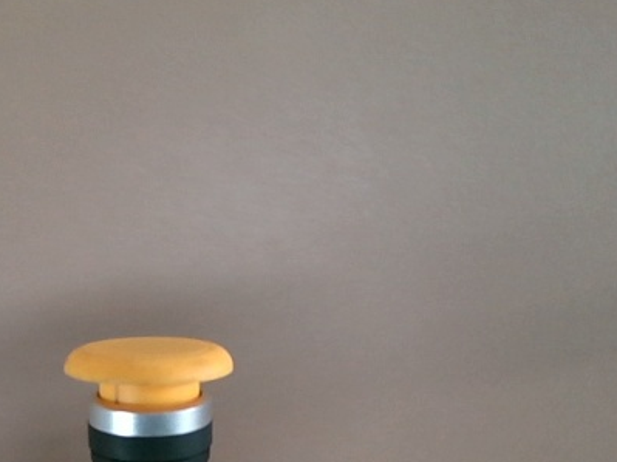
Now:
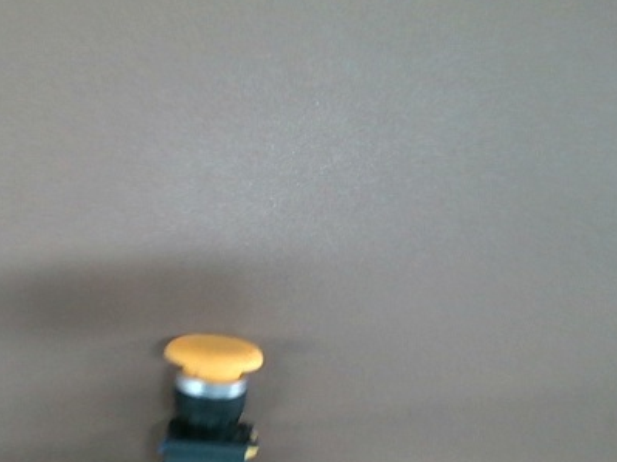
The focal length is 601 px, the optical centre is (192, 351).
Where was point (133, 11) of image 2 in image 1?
[205, 134]
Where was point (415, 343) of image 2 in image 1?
[443, 338]
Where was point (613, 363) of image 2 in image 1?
[594, 330]
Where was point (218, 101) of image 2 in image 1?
[274, 186]
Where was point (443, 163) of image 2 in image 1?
[442, 204]
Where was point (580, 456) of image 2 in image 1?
[583, 403]
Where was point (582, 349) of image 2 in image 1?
[569, 323]
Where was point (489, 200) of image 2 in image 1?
[480, 225]
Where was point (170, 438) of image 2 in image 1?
moved
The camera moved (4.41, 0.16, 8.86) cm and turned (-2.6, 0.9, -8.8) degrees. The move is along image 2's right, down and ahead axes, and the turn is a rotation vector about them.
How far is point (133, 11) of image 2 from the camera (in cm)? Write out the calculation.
Same point in image 1: (205, 134)
Lens distortion: small
Without the rotation = (205, 134) rotated by (2.6, -0.9, 8.8) degrees = (231, 107)
Disparity in x = 231 - 133 = 98 px
Pixels from centre = 231 - 192 = 39 px
Depth = (focal length * move right - pixels from centre * move ahead) / disparity = (601 * 4.41 - 39 * 8.86) / 98 = (2650.41 - 345.54) / 98 = 2304.87 / 98 = 23.5 cm
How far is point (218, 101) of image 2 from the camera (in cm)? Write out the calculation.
Same point in image 1: (274, 186)
Lens distortion: small
Without the rotation = (274, 186) rotated by (2.6, -0.9, 8.8) degrees = (292, 171)
Disparity in x = 292 - 218 = 74 px
Pixels from centre = 292 - 192 = 100 px
Depth = (focal length * move right - pixels from centre * move ahead) / disparity = (601 * 4.41 - 100 * 8.86) / 74 = (2650.41 - 886) / 74 = 1764.41 / 74 = 23.8 cm
